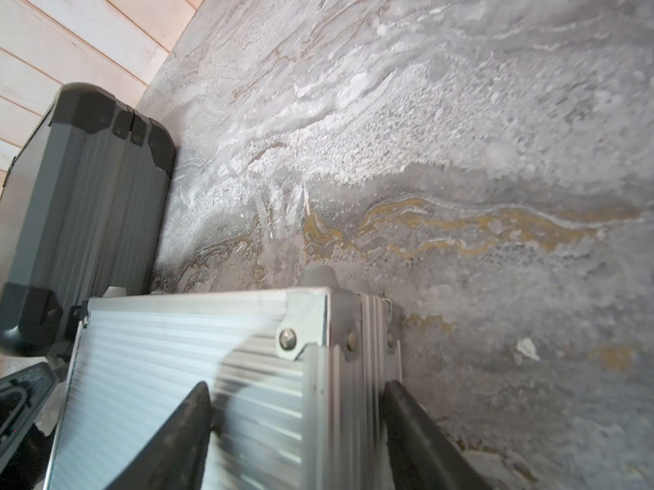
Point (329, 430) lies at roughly 8 cm from the camera.
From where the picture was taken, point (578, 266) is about 10 cm away.
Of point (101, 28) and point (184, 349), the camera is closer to point (184, 349).
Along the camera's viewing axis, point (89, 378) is 16 cm out.
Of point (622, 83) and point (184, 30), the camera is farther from point (184, 30).
